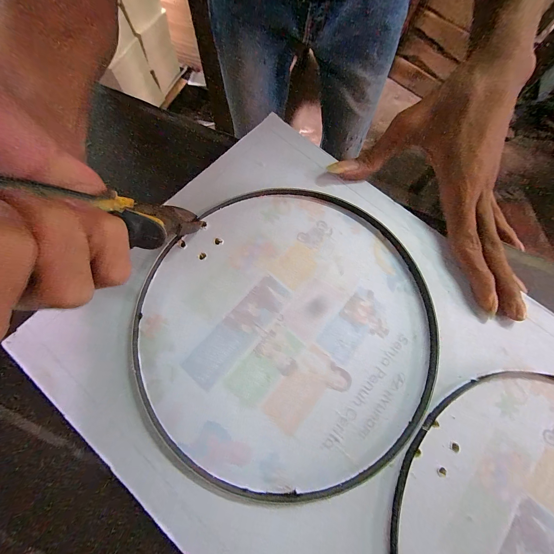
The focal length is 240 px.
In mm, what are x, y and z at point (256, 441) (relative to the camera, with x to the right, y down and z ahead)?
(-13, 99, 146)

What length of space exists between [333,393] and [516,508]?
120mm

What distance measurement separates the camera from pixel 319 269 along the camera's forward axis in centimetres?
18.0

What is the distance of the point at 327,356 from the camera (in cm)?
16.2

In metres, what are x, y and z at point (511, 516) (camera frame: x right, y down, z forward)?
(0.135, 0.138, 0.140)

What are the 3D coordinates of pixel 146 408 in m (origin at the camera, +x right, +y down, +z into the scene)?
(-0.080, 0.080, 0.148)

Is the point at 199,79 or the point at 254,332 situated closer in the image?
the point at 254,332

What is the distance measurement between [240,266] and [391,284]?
4.42 inches

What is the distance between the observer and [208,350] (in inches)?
6.30

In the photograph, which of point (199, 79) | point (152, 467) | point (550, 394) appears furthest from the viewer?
point (199, 79)

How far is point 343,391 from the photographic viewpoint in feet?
0.52

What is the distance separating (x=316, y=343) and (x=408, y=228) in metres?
0.12

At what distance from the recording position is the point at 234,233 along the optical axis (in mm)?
184

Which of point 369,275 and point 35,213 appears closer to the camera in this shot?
point 35,213

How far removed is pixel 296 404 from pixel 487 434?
123 mm

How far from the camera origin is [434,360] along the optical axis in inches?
6.40

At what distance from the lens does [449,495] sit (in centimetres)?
14.2

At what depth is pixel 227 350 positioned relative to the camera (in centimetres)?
16.1

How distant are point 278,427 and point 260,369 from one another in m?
0.04

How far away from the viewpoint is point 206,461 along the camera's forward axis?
141mm

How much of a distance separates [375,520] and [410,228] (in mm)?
195

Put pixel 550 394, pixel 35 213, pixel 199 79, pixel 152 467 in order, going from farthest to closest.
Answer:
pixel 199 79, pixel 550 394, pixel 152 467, pixel 35 213

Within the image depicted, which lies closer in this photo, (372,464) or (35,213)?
(35,213)
